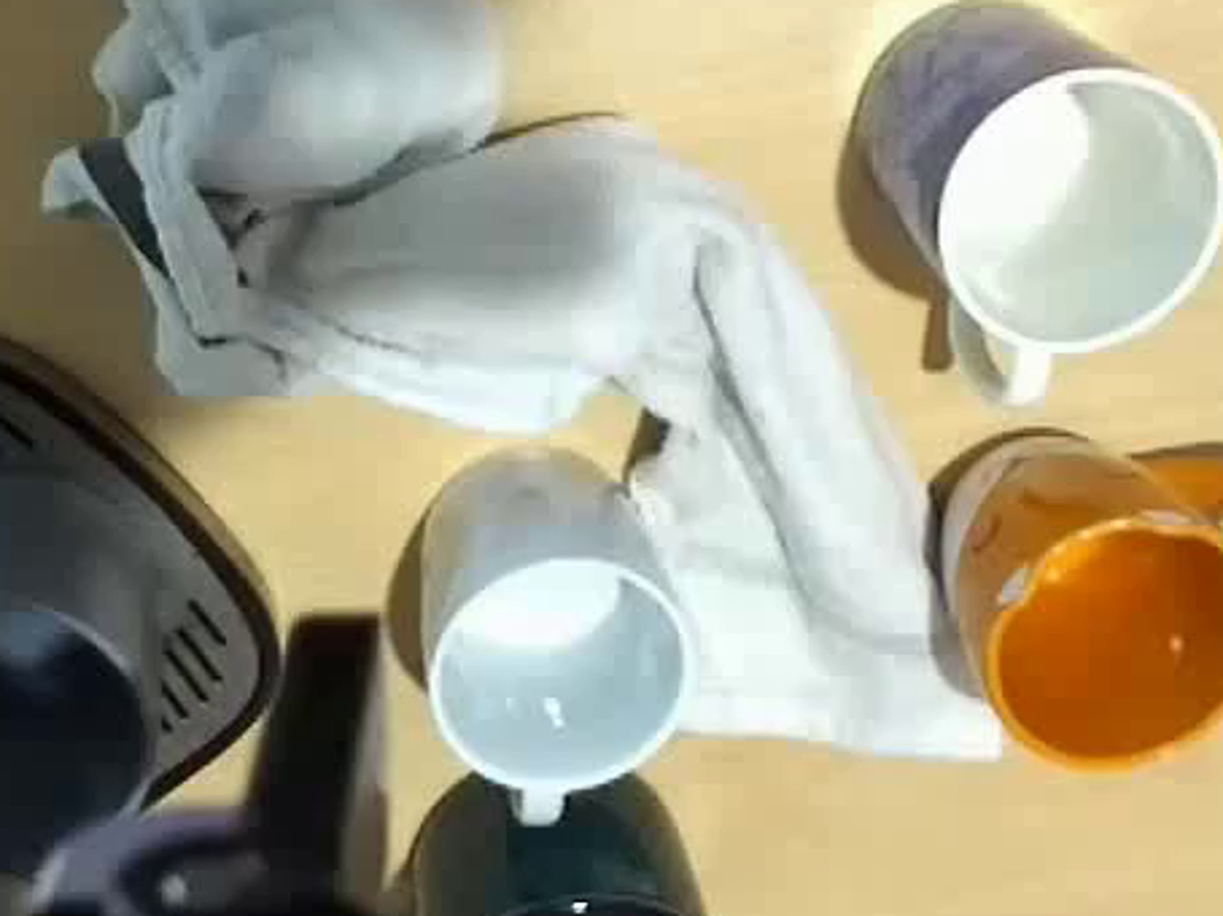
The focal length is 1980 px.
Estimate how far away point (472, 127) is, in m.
0.56
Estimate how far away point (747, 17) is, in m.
0.59
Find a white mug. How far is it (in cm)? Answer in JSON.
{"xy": [558, 647], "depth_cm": 59.8}
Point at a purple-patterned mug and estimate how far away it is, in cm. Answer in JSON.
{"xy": [1054, 176], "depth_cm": 57.5}
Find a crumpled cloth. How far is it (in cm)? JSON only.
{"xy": [472, 273], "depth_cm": 54.6}
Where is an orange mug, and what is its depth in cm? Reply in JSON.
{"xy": [1119, 623], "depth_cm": 62.4}
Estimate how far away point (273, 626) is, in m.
0.65
